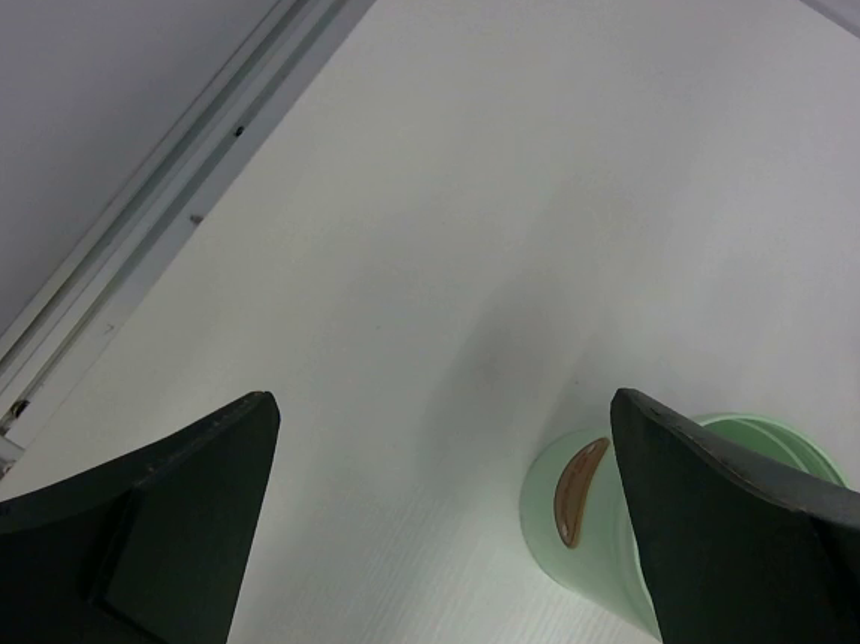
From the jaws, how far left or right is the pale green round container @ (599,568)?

Right 7.1 centimetres

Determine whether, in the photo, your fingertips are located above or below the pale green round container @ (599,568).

Above

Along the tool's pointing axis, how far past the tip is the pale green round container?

Approx. 0.5 centimetres

